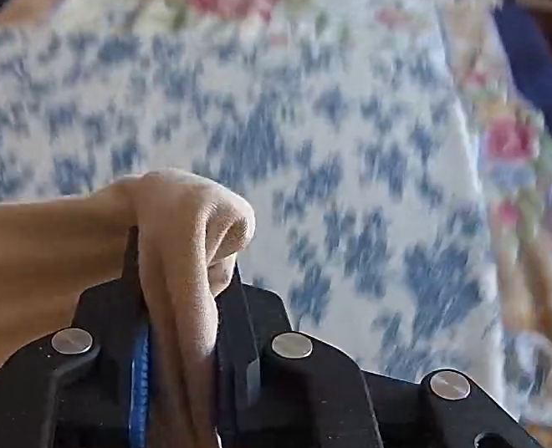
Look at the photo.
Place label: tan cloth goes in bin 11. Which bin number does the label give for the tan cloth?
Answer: The label says the tan cloth goes in bin 11.
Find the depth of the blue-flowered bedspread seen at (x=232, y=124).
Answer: about 39.7 centimetres
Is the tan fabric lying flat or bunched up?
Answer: The tan fabric is bunched up into folds.
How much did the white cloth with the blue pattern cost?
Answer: I can't tell the price of the cloth from the photo.
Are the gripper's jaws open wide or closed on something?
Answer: The gripper is closed on a piece of tan fabric.
